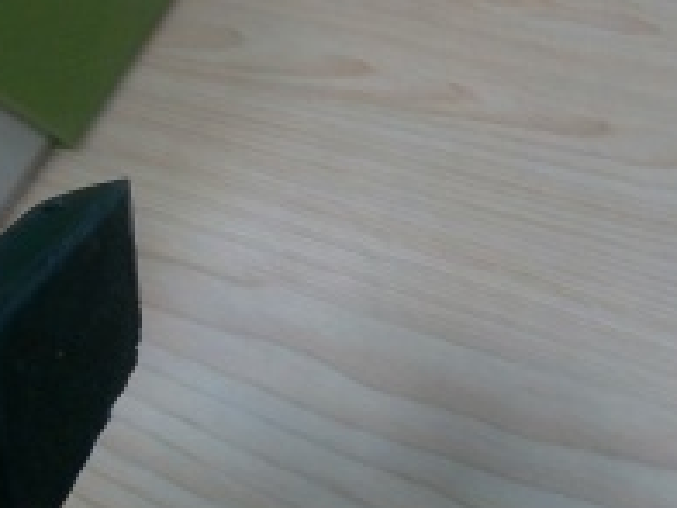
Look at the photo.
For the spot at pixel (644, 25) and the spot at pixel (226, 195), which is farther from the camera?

the spot at pixel (644, 25)

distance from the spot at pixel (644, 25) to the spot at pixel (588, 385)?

15.2 cm

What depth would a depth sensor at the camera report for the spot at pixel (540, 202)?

23.1 cm

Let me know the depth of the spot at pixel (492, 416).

19.6 cm

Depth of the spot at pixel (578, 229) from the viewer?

22.6 cm

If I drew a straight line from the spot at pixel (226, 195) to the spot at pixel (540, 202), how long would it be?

9.7 cm

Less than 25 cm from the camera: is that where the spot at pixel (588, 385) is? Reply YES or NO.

YES

